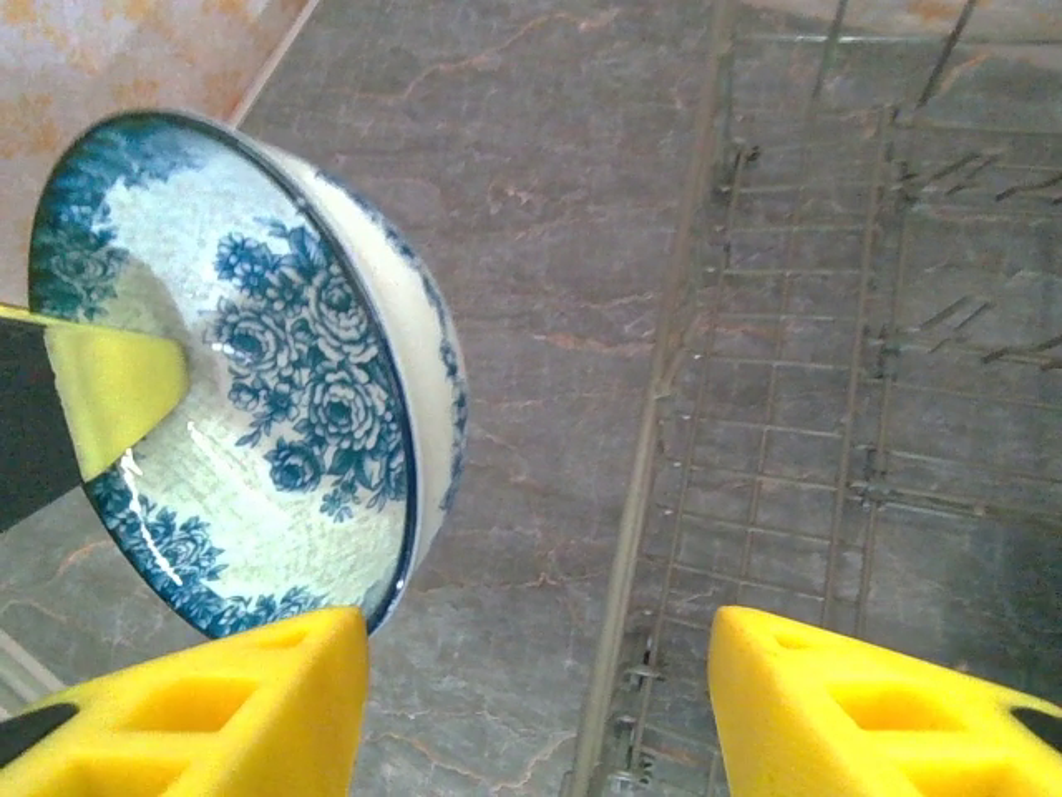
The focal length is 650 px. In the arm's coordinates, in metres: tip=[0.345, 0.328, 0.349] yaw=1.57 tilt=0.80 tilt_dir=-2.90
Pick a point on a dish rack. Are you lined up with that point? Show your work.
Dish rack: at (847, 472)
Where the gripper would land if lowered straight down: (670, 615)
Error right in the picture ≈ 0.112 m
Error up in the picture ≈ 0.083 m
Picture right, in the arm's axes = (cos(yaw), sin(yaw)) = (cos(1.57), sin(1.57)) = (0.001, 1.000)
Picture up, in the arm's axes = (-sin(yaw), cos(yaw)) = (-1.000, 0.001)
Move = error right × picture right + error up × picture up = 0.112 × (0.001, 1.000) + 0.083 × (-1.000, 0.001) = (-0.083, 0.112) m
Target = tip + move = (0.345, 0.328) + (-0.083, 0.112) = (0.262, 0.440) m
Distance to move = √((-0.083)² + 0.112²) = 0.139 m
Lined up (within 0.02 m)? 0.139 ≥ 0.02, so no
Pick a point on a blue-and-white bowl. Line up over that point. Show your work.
Blue-and-white bowl: at (292, 488)
Where the gripper would land if lowered straight down: (670, 615)
Error right in the picture ≈ -0.084 m
Error up in the picture ≈ 0.036 m
Picture right, in the arm's axes = (cos(yaw), sin(yaw)) = (cos(1.57), sin(1.57)) = (0.001, 1.000)
Picture up, in the arm's axes = (-sin(yaw), cos(yaw)) = (-1.000, 0.001)
Move = error right × picture right + error up × picture up = -0.084 × (0.001, 1.000) + 0.036 × (-1.000, 0.001) = (-0.036, -0.084) m
Target = tip + move = (0.345, 0.328) + (-0.036, -0.084) = (0.309, 0.244) m
Distance to move = √((-0.036)² + (-0.084)²) = 0.091 m
Already lined up (within 0.02 m)? 0.091 ≥ 0.02, so no
